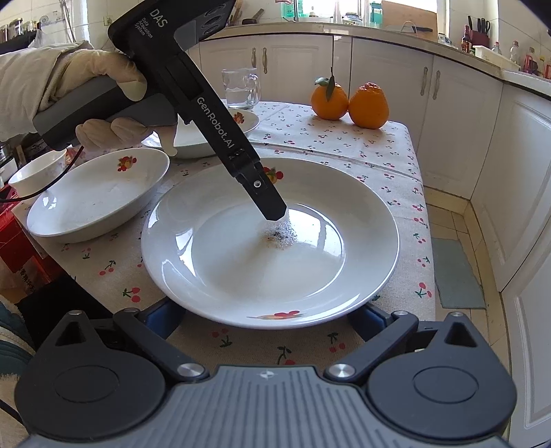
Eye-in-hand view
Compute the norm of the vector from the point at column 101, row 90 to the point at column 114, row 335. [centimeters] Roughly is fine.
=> approx. 17 centimeters
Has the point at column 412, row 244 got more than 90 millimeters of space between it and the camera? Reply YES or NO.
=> YES
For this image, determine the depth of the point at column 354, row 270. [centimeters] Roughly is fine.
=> approx. 15 centimeters
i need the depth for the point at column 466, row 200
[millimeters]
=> approx. 1068 millimeters
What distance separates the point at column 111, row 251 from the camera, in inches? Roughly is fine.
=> approx. 8 inches
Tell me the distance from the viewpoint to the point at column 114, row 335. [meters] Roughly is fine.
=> approx. 0.07 meters
